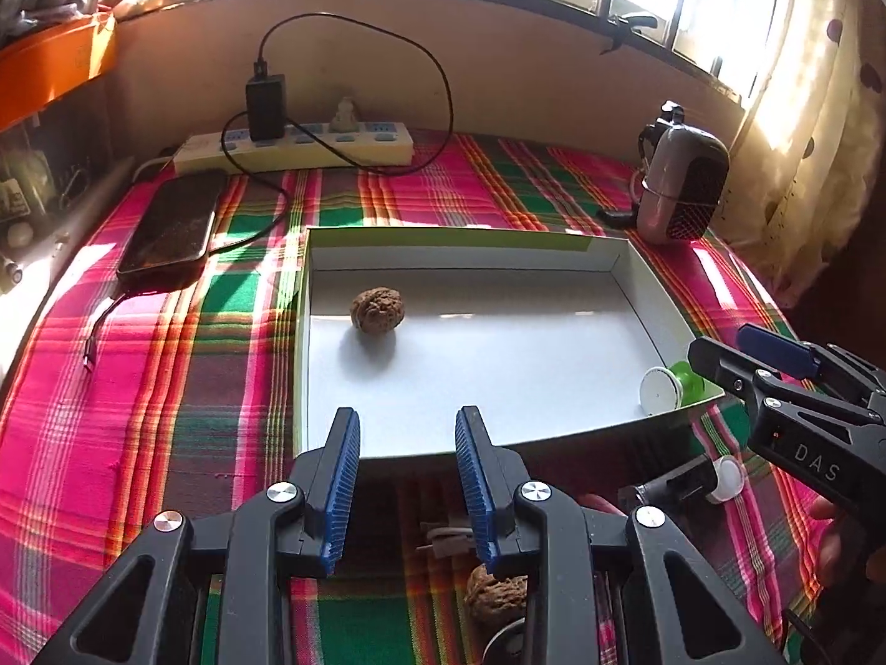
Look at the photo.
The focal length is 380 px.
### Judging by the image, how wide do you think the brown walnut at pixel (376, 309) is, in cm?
2.9 centimeters

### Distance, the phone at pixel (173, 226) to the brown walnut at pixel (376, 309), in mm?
192 millimeters

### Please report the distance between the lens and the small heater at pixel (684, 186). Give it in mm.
277 millimeters

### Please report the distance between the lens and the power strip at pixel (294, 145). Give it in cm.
34.7 centimeters

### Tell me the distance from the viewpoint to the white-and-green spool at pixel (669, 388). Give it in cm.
17.8 centimeters

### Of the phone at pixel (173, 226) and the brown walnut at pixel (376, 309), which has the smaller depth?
the brown walnut

